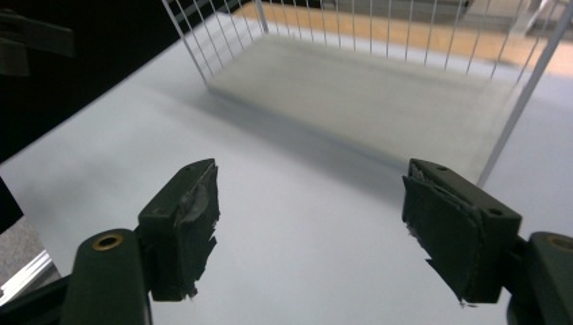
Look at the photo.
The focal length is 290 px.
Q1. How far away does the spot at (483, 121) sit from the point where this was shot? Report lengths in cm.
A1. about 31.0 cm

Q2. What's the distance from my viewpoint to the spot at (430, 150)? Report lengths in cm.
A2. about 30.2 cm

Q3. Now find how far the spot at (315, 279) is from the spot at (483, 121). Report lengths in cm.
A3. about 24.0 cm

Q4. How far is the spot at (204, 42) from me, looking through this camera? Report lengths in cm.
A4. about 58.8 cm

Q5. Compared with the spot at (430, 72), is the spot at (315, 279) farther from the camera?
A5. no

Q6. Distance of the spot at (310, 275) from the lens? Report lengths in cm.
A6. about 26.6 cm

